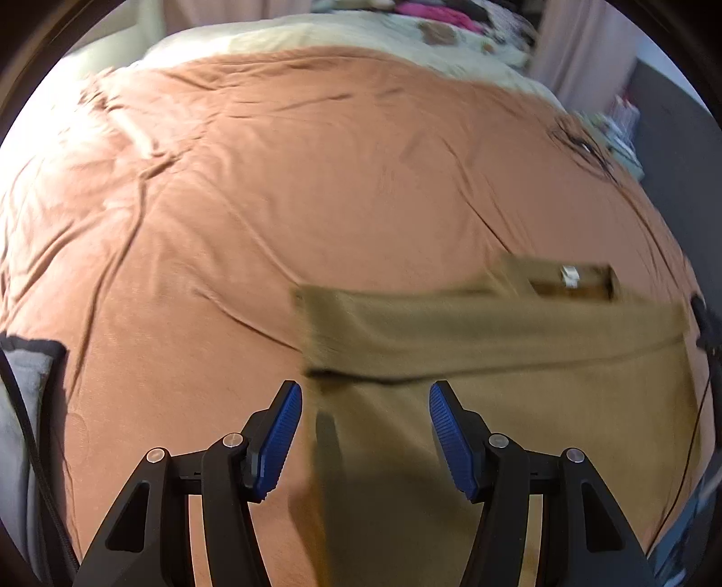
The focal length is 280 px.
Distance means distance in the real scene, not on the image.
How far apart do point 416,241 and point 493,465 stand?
204 millimetres

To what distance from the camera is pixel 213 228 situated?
0.759ft

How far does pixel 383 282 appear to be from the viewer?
212 millimetres

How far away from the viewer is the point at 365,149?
321 millimetres

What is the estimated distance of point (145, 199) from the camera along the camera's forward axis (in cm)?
25.5

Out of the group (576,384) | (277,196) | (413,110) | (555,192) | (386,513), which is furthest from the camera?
(413,110)

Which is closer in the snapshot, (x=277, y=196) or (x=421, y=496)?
(x=421, y=496)

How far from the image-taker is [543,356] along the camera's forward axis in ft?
0.60

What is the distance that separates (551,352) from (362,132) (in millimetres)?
370

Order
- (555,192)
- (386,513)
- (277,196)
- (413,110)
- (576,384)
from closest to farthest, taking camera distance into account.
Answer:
1. (386,513)
2. (576,384)
3. (277,196)
4. (555,192)
5. (413,110)

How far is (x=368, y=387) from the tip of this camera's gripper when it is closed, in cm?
4.3

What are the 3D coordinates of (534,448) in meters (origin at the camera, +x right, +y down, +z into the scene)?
(0.120, 0.095, 0.147)

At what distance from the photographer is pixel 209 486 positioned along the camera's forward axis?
2.09 inches

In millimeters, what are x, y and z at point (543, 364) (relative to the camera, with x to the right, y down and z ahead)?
(141, 42, 181)

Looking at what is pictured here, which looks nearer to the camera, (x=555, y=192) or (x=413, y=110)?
(x=555, y=192)

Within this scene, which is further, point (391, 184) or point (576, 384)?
point (391, 184)

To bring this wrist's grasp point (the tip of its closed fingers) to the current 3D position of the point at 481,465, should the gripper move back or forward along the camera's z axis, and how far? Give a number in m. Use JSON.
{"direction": "back", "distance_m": 0.066}

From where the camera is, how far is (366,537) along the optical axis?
0.13 meters

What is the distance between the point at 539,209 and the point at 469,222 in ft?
0.44

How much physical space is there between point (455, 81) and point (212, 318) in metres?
0.77

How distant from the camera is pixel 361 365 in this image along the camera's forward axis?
0.17 metres

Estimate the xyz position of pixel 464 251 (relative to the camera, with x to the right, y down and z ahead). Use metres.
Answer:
(0.092, -0.053, 0.235)

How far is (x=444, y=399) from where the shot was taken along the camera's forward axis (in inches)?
3.82

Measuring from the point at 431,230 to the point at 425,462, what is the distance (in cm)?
19.5

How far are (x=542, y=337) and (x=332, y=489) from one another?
0.19m

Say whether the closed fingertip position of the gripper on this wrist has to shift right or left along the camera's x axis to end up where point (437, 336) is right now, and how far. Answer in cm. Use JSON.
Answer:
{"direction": "right", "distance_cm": 5.1}

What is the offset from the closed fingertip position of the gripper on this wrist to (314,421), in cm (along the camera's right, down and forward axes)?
(-3.0, 3.6, 3.4)
